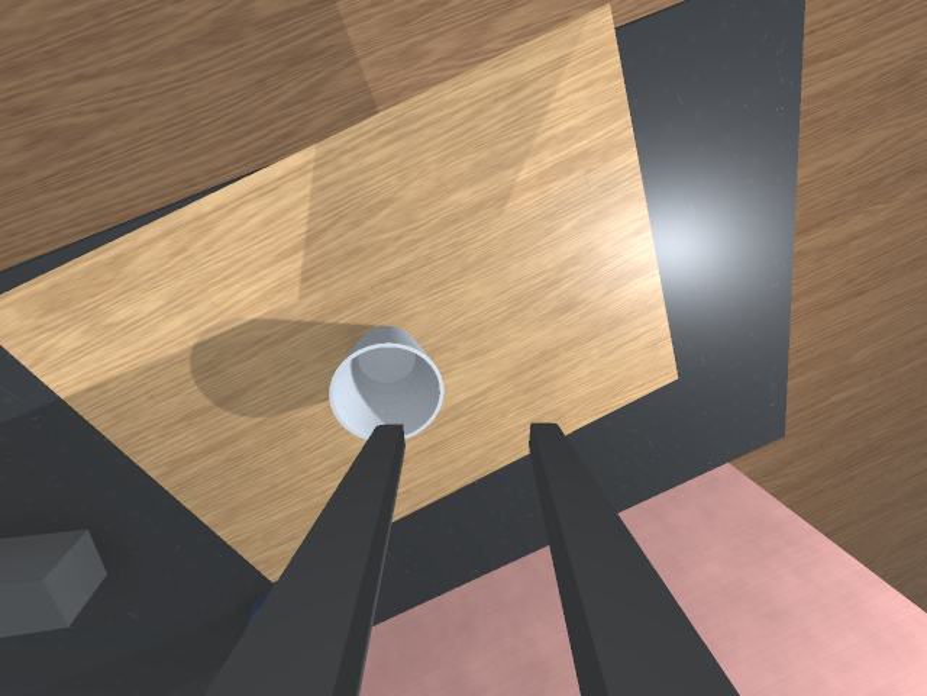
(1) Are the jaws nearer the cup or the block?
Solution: cup
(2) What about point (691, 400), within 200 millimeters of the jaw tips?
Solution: no
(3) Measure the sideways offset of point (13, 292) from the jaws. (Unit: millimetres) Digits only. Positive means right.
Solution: -331
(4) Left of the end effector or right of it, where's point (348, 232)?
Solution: left
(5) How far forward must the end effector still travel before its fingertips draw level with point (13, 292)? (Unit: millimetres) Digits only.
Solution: 177
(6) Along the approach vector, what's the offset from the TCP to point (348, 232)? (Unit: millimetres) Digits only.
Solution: 229
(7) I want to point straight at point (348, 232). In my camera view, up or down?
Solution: up
